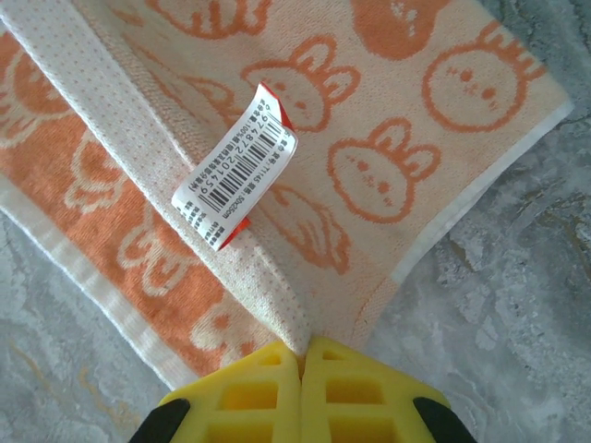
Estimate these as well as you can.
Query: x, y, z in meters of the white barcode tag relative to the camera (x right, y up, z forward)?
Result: [-0.014, 0.010, 0.080]
